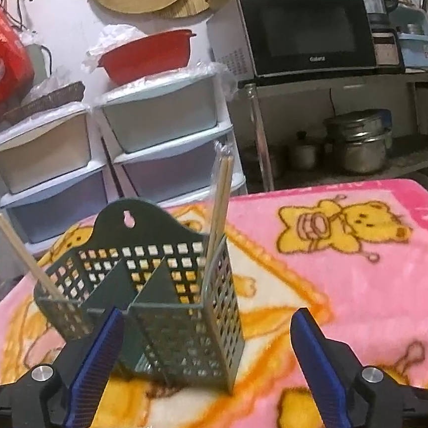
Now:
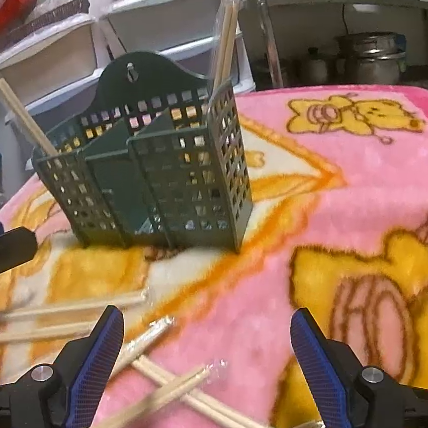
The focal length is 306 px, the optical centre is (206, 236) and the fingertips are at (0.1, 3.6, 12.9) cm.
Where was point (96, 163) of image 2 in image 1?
[97, 315]
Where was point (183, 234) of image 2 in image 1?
[180, 377]
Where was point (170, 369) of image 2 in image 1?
out of view
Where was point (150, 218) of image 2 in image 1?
[149, 358]
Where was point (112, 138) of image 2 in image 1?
[112, 287]
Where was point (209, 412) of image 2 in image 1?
out of view
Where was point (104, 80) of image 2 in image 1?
[101, 220]
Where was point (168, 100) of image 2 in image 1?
[164, 250]
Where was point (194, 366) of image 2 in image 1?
out of view
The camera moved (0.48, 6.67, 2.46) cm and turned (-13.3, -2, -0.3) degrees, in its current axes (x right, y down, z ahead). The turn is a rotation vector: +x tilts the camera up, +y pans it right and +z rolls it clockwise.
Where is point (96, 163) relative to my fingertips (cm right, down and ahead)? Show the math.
In image 1: (97, 315)
Lens distortion: too large to triangulate
Estimated depth: about 22.6 cm
Right of the camera: about -8.7 cm
Down from the camera: about -5.8 cm
Offset = (right, down, depth) - fingertips = (-8.7, -5.8, 22.6) - (0.1, 3.6, 12.9) = (-8.8, -9.4, 9.7) cm
Between the fingers? no
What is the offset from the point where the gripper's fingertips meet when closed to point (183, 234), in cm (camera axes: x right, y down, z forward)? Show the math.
In image 1: (180, 377)
Lens distortion: too large to triangulate
Estimated depth: about 25.5 cm
Right of the camera = (x - centre x) * depth / focal length = (183 - 206) * 25.5 / 306 = -1.9 cm
Down from the camera = (y - centre y) * depth / focal length = (234 - 236) * 25.5 / 306 = -0.2 cm
Offset = (right, down, depth) - fingertips = (-1.9, -0.2, 25.5) - (0.1, 3.6, 12.9) = (-2.0, -3.8, 12.6) cm
Between the fingers? no
